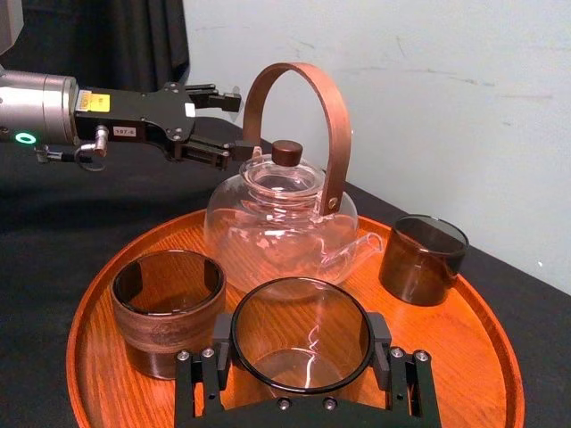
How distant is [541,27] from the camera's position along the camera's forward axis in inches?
13.40

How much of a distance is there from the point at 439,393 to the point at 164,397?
0.604 feet

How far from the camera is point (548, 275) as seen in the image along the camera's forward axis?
0.382 metres

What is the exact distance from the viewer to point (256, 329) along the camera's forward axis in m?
0.189

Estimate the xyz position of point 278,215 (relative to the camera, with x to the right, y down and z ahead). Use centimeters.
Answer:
(-0.7, -0.3, 28.0)

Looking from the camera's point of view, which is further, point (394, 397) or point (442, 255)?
point (442, 255)

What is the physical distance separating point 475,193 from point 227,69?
617 mm

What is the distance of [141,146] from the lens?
64.7cm

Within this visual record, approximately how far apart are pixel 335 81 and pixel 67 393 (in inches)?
20.55

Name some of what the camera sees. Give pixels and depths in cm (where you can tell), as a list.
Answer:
- glass [301,344]
- tray [500,393]: 24.3 cm

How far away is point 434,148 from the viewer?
45.4cm

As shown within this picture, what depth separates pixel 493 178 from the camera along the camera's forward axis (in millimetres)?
405

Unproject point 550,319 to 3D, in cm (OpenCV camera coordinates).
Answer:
(24.5, 9.3, 32.3)

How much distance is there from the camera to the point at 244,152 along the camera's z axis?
32.5 cm

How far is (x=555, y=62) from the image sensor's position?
338 mm

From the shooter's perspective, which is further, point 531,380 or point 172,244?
point 172,244

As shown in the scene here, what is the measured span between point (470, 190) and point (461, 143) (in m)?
0.059

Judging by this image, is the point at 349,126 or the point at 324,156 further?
the point at 324,156
